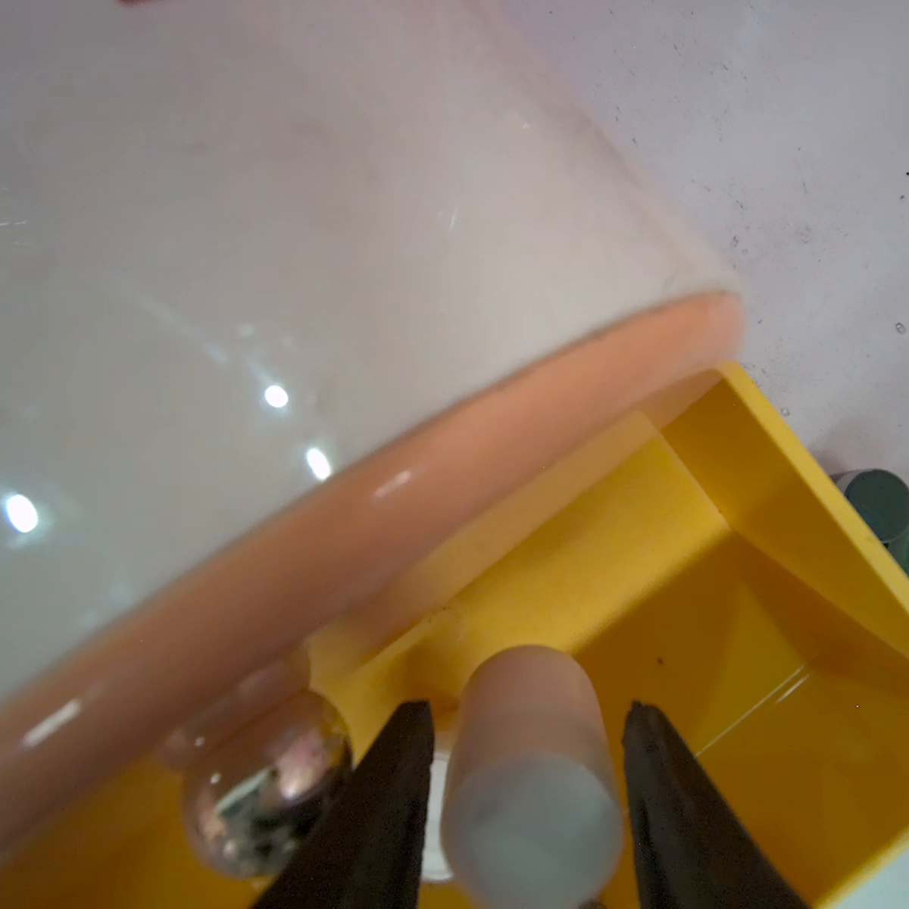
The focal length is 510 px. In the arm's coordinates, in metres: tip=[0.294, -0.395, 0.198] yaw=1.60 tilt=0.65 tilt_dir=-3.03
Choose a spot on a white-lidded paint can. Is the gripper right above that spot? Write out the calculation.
White-lidded paint can: pixel (529, 818)
Going straight down, the gripper lands at: (526, 733)
Gap right in the picture ≈ 0.002 m
Gap up in the picture ≈ -0.007 m
Picture right, in the arm's axes = (cos(yaw), sin(yaw)) = (cos(1.60), sin(1.60)) = (-0.029, 1.000)
Picture up, in the arm's axes = (-sin(yaw), cos(yaw)) = (-1.000, -0.029)
Move = gap right · picture right + gap up · picture up = 0.002 · (-0.029, 1.000) + (-0.007) · (-1.000, -0.029) = (0.007, 0.002) m
New position = tip + move = (0.294, -0.395) + (0.007, 0.002) = (0.301, -0.393) m
Length of the move = √(0.007² + 0.002²) = 0.007 m
Lined up (within 0.02 m)? 0.007 < 0.02, so yes
